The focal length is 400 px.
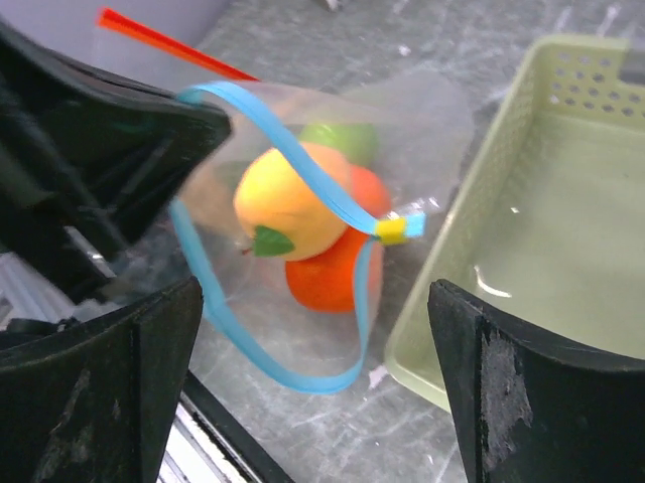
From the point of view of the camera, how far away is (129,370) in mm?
95

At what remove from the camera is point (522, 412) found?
0.08 metres

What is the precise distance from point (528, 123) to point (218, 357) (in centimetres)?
38.1

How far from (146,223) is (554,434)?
0.570 feet

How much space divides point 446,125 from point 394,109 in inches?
2.50

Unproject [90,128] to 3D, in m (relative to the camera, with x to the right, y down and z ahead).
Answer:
(-0.090, -0.042, 0.147)

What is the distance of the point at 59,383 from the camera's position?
0.231 feet

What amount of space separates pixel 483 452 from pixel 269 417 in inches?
12.11

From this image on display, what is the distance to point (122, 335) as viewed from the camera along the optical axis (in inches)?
3.69

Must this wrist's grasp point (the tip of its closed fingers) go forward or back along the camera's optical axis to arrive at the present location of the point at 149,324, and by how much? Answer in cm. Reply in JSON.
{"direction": "back", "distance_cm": 4.4}

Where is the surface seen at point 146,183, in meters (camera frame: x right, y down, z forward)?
(-0.082, -0.025, 0.176)

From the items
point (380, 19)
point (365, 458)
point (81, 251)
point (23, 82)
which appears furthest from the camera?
point (380, 19)

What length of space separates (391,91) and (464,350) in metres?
0.40

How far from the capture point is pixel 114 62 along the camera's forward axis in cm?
26.8

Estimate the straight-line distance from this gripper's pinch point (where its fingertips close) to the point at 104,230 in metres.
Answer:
0.09

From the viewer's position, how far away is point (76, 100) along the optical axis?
13.8cm

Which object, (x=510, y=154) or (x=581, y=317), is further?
(x=510, y=154)

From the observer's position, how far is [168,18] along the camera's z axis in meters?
0.59

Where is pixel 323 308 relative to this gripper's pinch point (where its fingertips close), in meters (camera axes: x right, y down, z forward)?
(-0.002, 0.038, 0.161)

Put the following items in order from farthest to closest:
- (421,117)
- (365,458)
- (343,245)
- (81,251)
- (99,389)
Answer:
(421,117) → (365,458) → (343,245) → (81,251) → (99,389)

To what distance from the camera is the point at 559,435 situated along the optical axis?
6.5 centimetres

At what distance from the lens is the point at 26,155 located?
0.13 meters

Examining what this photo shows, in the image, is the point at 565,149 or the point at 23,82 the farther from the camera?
the point at 565,149

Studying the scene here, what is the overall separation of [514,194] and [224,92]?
11.24 inches

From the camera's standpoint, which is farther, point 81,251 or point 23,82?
point 81,251

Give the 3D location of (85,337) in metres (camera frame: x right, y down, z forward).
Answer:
(-0.057, 0.023, 0.091)

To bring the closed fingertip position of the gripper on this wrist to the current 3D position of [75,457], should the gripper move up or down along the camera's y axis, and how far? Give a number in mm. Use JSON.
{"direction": "down", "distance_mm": 25}
